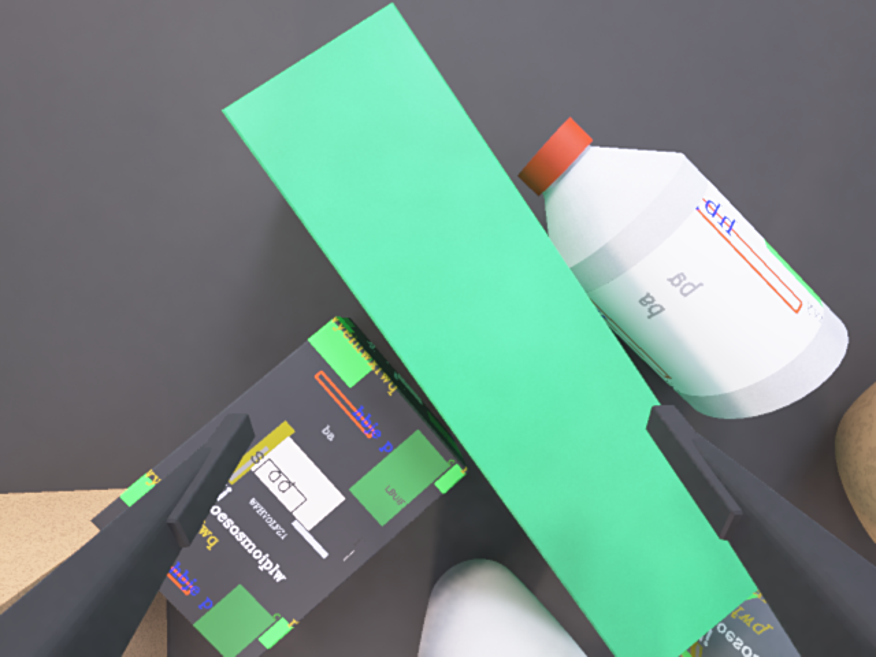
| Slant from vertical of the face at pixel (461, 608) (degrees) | 11 |
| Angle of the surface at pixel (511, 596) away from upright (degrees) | 11 |
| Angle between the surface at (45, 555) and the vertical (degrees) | 0 |
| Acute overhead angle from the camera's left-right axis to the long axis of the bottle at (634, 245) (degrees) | 43 |
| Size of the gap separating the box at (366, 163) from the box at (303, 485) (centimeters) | 0.5 |
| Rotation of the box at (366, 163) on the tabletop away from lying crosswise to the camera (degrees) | 55 |
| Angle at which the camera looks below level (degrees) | 84 |
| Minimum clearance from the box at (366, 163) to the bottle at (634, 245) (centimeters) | 1.2 |
